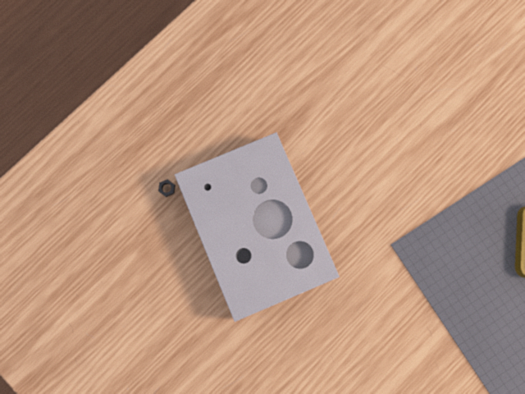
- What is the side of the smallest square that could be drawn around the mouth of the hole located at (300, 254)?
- about 1.1 inches
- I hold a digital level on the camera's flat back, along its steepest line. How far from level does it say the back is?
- about 8 deg
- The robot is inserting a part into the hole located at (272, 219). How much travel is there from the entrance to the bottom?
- about 0.4 inches
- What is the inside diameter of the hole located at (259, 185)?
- about 0.7 inches
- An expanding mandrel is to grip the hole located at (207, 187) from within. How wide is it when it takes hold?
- about 0.3 inches
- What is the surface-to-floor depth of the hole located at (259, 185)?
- about 0.2 inches
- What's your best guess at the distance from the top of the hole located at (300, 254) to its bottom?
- about 0.5 inches
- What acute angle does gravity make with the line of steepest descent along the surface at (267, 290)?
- about 90 deg
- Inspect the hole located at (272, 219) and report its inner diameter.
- about 1.5 inches
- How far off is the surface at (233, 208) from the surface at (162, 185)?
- about 3.6 inches
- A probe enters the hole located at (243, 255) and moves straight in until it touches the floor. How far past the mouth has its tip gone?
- about 1.1 inches
